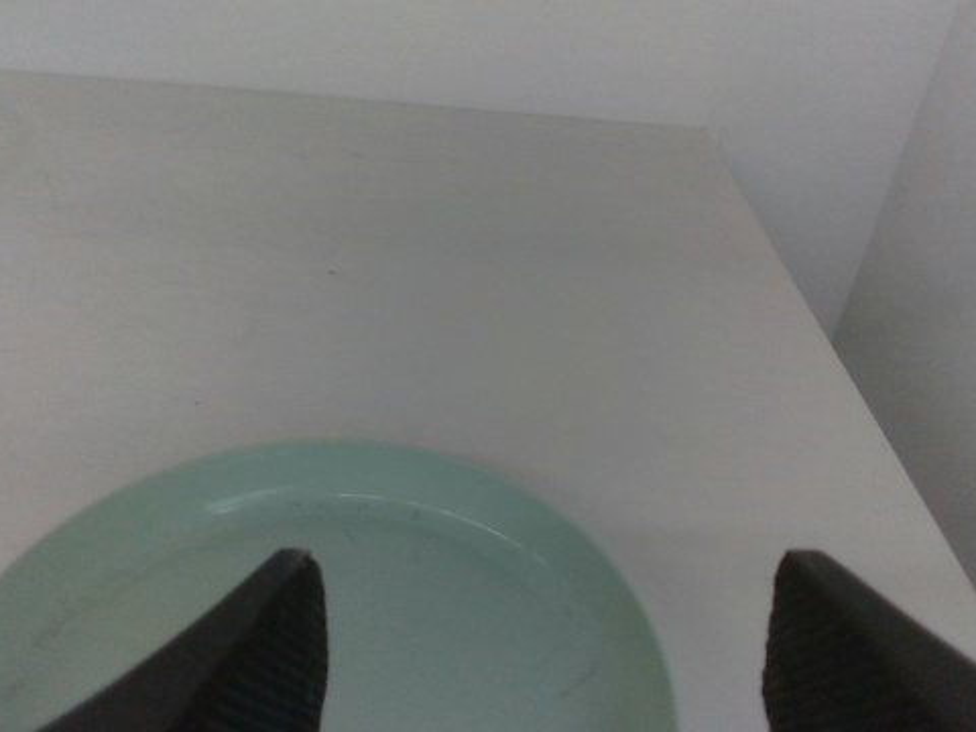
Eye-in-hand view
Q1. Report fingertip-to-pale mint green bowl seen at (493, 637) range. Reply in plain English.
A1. 6.1 inches from the fingertips.

